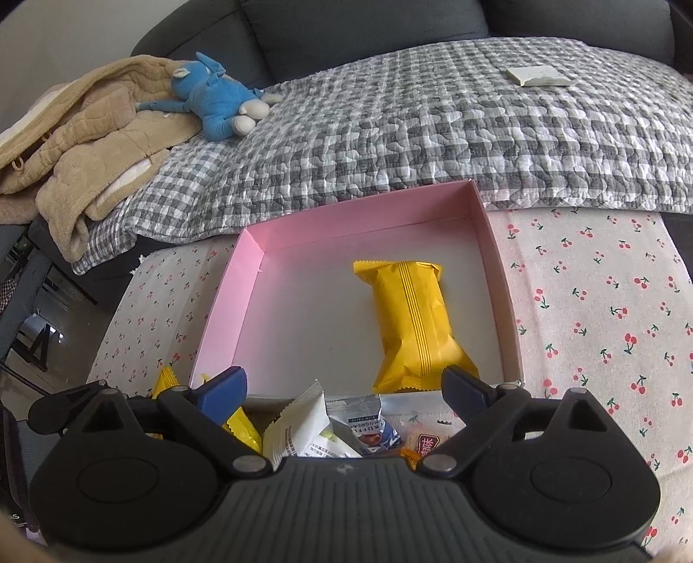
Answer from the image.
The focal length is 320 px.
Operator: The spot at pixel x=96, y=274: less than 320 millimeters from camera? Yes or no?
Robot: No
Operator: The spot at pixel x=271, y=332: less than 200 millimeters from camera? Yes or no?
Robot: No
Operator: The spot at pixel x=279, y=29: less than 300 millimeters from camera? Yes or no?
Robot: No
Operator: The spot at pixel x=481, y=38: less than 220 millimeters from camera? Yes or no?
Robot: No
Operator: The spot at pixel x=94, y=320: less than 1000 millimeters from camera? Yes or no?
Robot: No
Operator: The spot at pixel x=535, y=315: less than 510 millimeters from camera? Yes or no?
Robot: Yes
